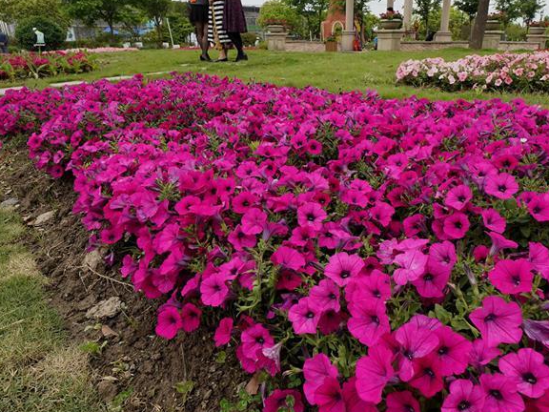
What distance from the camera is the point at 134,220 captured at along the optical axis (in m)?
2.01

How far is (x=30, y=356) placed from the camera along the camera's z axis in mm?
1882

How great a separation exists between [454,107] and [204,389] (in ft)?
10.6

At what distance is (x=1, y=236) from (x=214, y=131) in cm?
168

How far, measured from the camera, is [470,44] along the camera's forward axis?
15.7 m

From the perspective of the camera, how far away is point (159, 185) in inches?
81.4

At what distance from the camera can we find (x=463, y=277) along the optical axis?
1.40 metres

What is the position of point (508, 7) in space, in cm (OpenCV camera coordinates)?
(2235, -1899, 3645)

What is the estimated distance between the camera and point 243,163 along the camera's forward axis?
2187 millimetres

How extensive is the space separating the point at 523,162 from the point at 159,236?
192 cm

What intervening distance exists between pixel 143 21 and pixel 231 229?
52.8 m

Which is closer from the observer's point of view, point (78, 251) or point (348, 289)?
point (348, 289)

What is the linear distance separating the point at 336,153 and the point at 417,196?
967 mm

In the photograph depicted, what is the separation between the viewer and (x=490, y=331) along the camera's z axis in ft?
3.41

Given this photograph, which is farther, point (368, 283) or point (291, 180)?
point (291, 180)

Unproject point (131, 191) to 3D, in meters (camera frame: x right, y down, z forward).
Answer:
(-0.75, -0.08, 2.12)

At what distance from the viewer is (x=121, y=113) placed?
407 cm

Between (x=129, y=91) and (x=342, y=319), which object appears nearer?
(x=342, y=319)

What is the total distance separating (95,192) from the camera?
229 cm

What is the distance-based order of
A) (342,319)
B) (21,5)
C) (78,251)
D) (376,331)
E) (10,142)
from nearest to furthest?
(376,331)
(342,319)
(78,251)
(10,142)
(21,5)

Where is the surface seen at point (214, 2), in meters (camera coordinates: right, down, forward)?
(-1.61, -5.54, 10.64)

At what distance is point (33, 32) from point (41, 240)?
31.2 metres

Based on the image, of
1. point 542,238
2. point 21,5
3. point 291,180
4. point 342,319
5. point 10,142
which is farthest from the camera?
point 21,5
